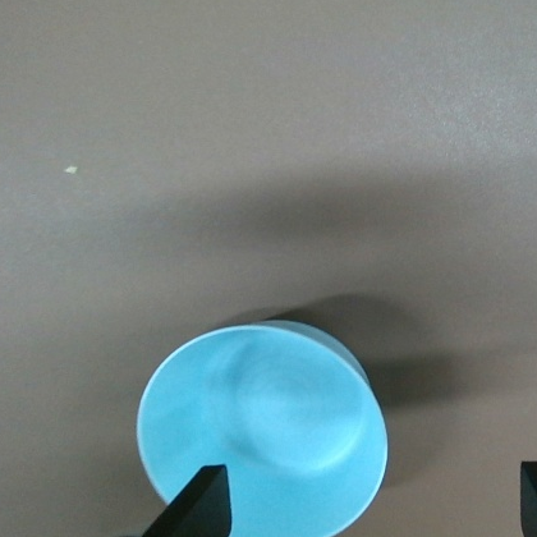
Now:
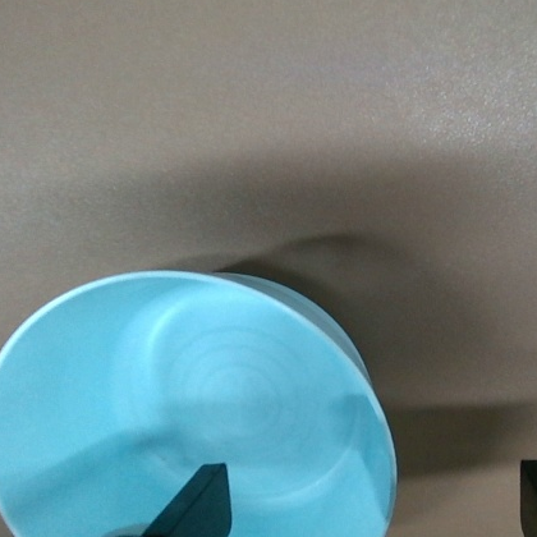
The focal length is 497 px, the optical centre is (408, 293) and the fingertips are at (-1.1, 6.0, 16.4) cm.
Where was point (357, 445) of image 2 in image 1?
[362, 433]
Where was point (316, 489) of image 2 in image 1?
[336, 461]
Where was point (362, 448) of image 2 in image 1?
[365, 436]
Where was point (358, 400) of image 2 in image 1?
[363, 403]
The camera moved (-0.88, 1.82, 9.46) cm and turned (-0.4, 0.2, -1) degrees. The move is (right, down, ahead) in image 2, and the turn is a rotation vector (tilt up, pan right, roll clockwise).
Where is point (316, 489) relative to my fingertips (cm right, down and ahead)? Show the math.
In image 1: (336, 461)
Lens distortion: small
Corrected for the turn = (336, 461) rotated by (0.4, -0.2, 1) degrees = (332, 456)
Parallax in y = 456 - 489 = -33 px
Pixels from centre = 456 - 293 = 163 px
Depth = (focal length * move down - pixels from centre * move ahead) / parallax = (497 * 1.82 - 163 * 9.46) / (-33) = (904.54 - 1541.98) / (-33) = -637.44 / (-33) = 19.3 cm
Right of the camera = (x - centre x) * depth / focal length = (316 - 408) * 19.3 / 497 = -3.6 cm
Down from the camera = (y - centre y) * depth / focal length = (489 - 293) * 19.3 / 497 = 7.6 cm
From the fingertips = (right, down, depth) - fingertips = (-3.6, 7.6, 19.3) - (-1.1, 6.0, 16.4) = (-2.5, 1.6, 2.9) cm
Would the fingertips close on that exact spot? no
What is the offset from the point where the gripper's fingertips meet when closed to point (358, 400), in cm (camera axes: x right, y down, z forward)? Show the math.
In image 1: (363, 403)
Lens distortion: small
Corrected for the turn = (363, 403) rotated by (0.4, -0.2, 1) degrees = (359, 399)
Parallax in x = 359 - 358 = 1 px, too small to triangulate
Depth by eye: about 18.3 cm
Right of the camera = (x - centre x) * depth / focal length = (358 - 408) * 18.3 / 497 = -1.8 cm
Down from the camera = (y - centre y) * depth / focal length = (400 - 293) * 18.3 / 497 = 3.9 cm
From the fingertips = (right, down, depth) - fingertips = (-1.8, 3.9, 18.3) - (-1.1, 6.0, 16.4) = (-0.7, -2.1, 1.9) cm
Would the fingertips close on that exact spot? no
